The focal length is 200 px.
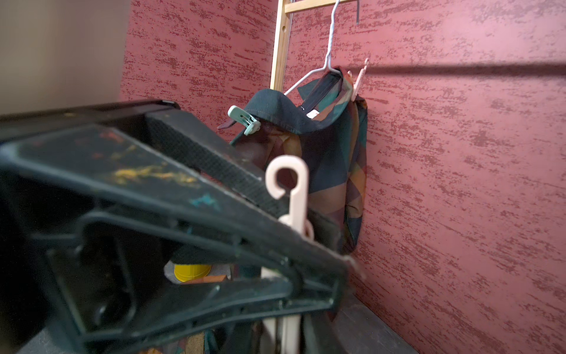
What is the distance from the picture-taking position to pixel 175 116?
76 mm

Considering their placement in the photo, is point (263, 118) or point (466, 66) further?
point (466, 66)

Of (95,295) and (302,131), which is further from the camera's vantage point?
(302,131)

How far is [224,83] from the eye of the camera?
60.0 cm

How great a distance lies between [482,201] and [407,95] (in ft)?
0.726

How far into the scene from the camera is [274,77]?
0.409 metres

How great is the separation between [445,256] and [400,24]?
43.9 cm

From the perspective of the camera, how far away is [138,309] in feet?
0.204

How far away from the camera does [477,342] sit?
1.195 ft

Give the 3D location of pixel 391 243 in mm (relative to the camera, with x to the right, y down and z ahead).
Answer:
(263, 154, 464)

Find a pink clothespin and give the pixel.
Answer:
(358, 83)

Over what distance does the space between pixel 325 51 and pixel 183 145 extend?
0.585 meters

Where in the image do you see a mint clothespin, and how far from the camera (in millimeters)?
(243, 120), 229 millimeters

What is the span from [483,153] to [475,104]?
7.7 cm

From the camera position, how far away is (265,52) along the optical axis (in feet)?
2.120

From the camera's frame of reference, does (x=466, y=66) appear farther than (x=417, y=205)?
No

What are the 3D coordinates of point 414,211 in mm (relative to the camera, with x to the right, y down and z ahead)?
(286, 76, 420)

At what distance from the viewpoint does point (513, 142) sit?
0.304m

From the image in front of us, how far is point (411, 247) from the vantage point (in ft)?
1.420
